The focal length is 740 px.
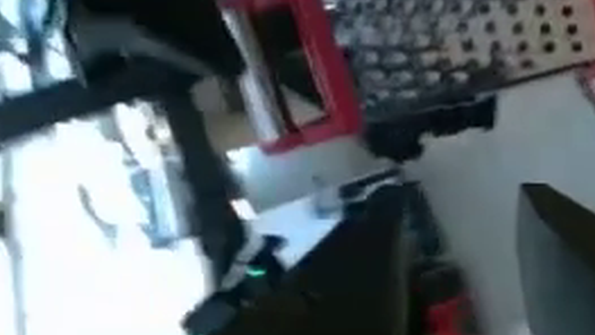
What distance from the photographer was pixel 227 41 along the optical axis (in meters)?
0.31

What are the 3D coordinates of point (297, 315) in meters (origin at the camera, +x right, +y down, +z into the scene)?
(0.000, 0.013, 0.068)

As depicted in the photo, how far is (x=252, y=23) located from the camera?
49.6 cm

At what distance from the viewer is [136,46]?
32.1 centimetres

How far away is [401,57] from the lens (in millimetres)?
476

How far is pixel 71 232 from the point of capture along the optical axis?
4362 mm

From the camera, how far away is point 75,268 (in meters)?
4.35

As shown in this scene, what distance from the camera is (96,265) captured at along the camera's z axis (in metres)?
4.35

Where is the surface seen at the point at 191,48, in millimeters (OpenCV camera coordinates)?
(-44, -50, 311)

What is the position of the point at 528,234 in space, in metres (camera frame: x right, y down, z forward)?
(0.031, 0.009, 0.097)

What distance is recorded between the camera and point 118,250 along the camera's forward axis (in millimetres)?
4339

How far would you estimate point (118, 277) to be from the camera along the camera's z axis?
4338 mm
